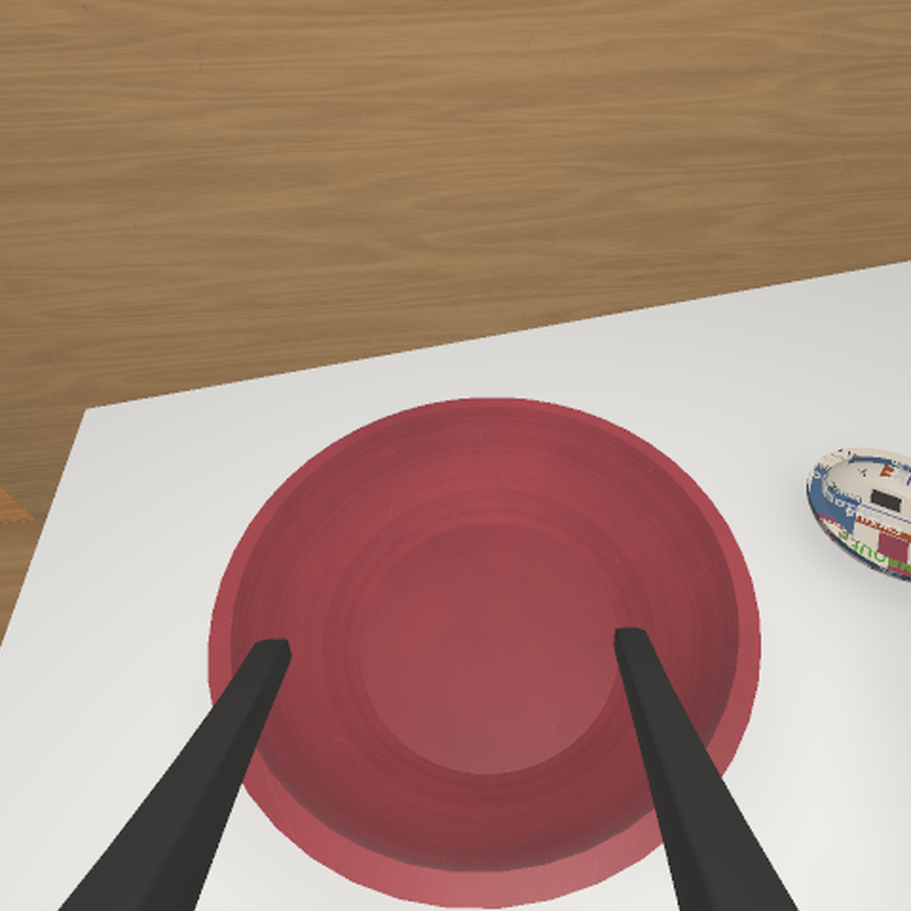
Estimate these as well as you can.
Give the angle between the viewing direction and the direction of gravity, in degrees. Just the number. 44
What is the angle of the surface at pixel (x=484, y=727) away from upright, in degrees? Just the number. 90
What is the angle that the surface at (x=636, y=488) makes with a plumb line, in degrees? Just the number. 27
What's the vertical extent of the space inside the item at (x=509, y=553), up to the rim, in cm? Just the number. 3.5
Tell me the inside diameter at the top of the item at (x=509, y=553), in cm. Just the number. 12.4
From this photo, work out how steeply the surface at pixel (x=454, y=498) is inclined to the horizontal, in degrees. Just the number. 48
